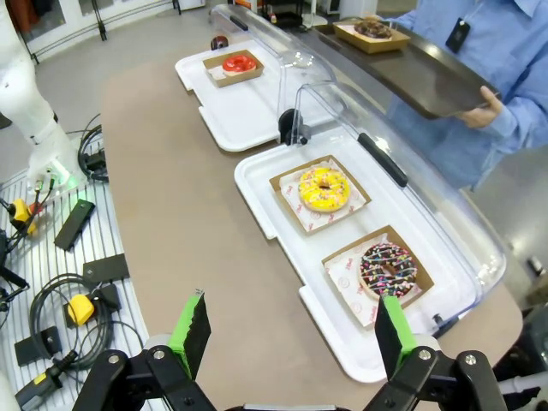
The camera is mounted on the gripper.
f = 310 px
* **point 20,151 camera distance (centimetres):** 186.7
* **d(point 57,389, point 20,151) (centimetres):** 229.5
* **camera-to-point 187,37 distance (centimetres):** 272.2
* **point 458,70 depth (centimetres):** 53.1
* **point 230,360 depth from viewpoint (centimetres):** 42.0
* **lens-to-point 499,178 distance (centimetres):** 178.9
* **Distance (point 458,70, point 230,360) (centimetres):** 70.3
* **distance camera to point 57,389 (centimetres):** 45.8
